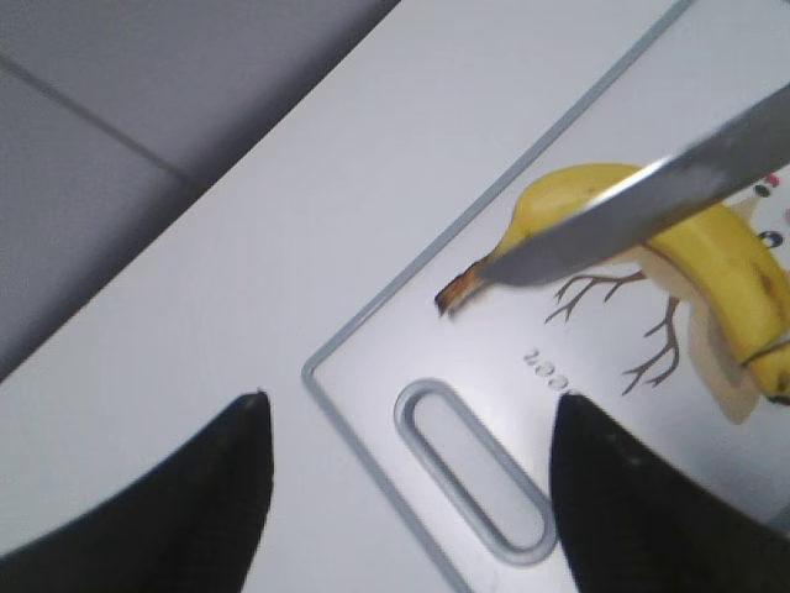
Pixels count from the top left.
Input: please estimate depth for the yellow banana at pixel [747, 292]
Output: 28.0 centimeters
